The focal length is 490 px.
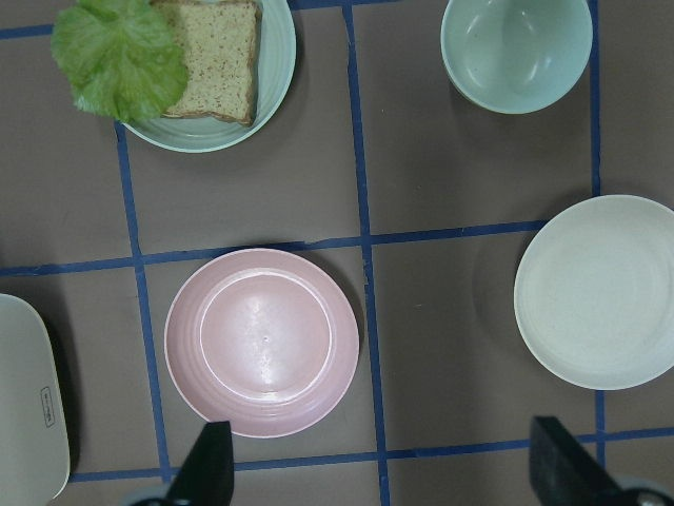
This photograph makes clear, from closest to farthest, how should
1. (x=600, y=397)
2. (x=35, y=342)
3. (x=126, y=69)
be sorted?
1. (x=126, y=69)
2. (x=35, y=342)
3. (x=600, y=397)

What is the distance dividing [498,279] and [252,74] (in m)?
0.331

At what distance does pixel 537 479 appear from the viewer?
14.2cm

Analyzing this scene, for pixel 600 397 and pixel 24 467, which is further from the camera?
pixel 600 397

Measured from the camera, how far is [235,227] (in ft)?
1.704

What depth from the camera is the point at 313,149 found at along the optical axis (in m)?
0.509

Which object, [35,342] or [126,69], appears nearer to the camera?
[126,69]

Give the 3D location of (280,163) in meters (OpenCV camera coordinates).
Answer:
(-0.064, -0.092, 0.511)

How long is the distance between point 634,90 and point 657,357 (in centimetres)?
28.0

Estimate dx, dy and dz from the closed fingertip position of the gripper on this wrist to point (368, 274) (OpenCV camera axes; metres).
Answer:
(0.017, -0.034, 0.364)

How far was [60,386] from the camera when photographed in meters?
0.541

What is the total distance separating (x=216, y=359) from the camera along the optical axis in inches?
21.10

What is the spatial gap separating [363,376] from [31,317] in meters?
0.357

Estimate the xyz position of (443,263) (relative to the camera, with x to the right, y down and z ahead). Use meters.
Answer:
(0.109, 0.012, 0.521)

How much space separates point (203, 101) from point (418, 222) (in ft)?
0.818

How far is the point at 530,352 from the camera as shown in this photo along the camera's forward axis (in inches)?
20.91

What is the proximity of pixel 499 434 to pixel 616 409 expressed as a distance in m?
0.132

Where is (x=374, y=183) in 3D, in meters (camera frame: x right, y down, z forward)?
(0.034, -0.072, 0.513)

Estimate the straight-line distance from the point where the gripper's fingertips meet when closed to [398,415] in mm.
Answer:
404

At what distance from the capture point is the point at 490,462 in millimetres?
546

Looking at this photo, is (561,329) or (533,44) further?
(561,329)

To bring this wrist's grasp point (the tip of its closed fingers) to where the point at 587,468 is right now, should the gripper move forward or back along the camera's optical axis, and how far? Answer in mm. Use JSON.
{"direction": "back", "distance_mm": 44}

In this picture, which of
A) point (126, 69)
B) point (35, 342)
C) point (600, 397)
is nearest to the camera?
point (126, 69)

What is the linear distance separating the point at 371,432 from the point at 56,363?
35.8 cm

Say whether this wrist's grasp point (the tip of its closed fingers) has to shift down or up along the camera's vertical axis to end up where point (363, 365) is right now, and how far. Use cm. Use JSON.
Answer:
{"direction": "down", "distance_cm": 6.6}

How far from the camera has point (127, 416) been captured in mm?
544

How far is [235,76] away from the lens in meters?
0.475
